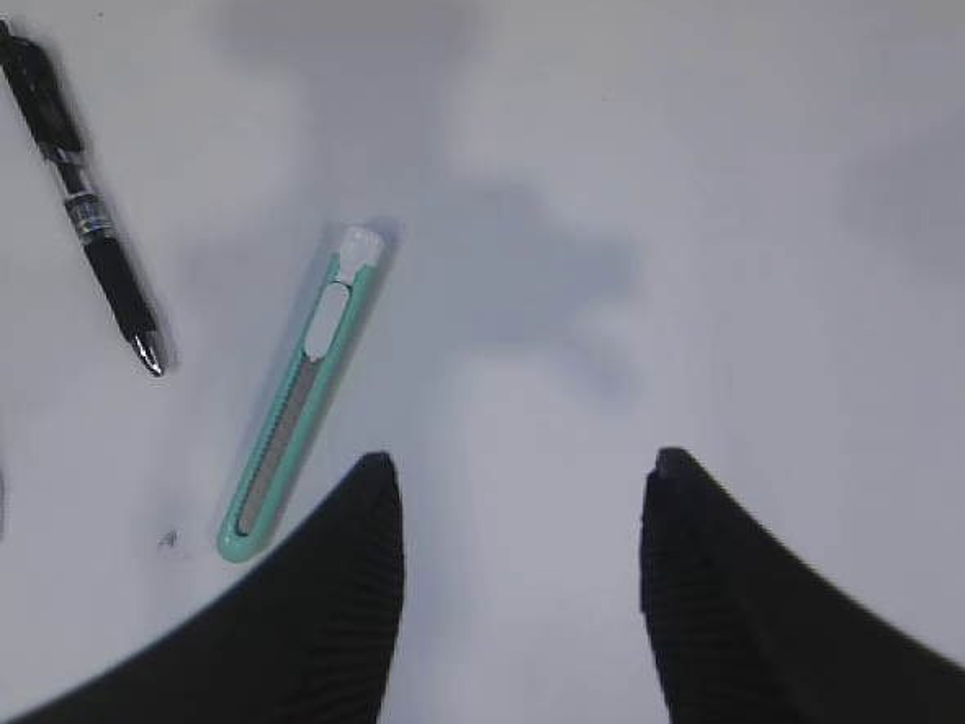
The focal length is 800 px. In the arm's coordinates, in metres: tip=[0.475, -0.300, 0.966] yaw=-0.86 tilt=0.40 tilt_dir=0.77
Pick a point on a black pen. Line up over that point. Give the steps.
Black pen: at (26, 66)
Spot straight below the gripper: (522, 360)
Offset right in the picture ≈ -0.183 m
Offset up in the picture ≈ 0.111 m
Picture right, in the arm's axes = (cos(yaw), sin(yaw)) = (cos(-0.86), sin(-0.86)) = (0.652, -0.758)
Picture up, in the arm's axes = (-sin(yaw), cos(yaw)) = (0.758, 0.652)
Move = offset right × picture right + offset up × picture up = -0.183 × (0.652, -0.758) + 0.111 × (0.758, 0.652) = (-0.035, 0.211) m
New position = tip + move = (0.475, -0.300) + (-0.035, 0.211) = (0.440, -0.089) m
Length of the move = √((-0.035)² + 0.211²) = 0.214 m
Lined up before moving (within 0.02 m)? 0.214 ≥ 0.02, so no
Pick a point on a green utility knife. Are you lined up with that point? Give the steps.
Green utility knife: at (291, 419)
Spot straight below the gripper: (522, 360)
Offset right in the picture ≈ -0.084 m
Offset up in the picture ≈ -0.020 m
Picture right, in the arm's axes = (cos(yaw), sin(yaw)) = (cos(-0.86), sin(-0.86)) = (0.652, -0.758)
Picture up, in the arm's axes = (-sin(yaw), cos(yaw)) = (0.758, 0.652)
Move = offset right × picture right + offset up × picture up = -0.084 × (0.652, -0.758) + (-0.020) × (0.758, 0.652) = (-0.070, 0.051) m
New position = tip + move = (0.475, -0.300) + (-0.070, 0.051) = (0.405, -0.249) m
Length of the move = √((-0.070)² + 0.051²) = 0.087 m
Lined up (within 0.02 m)? 0.087 ≥ 0.02, so no
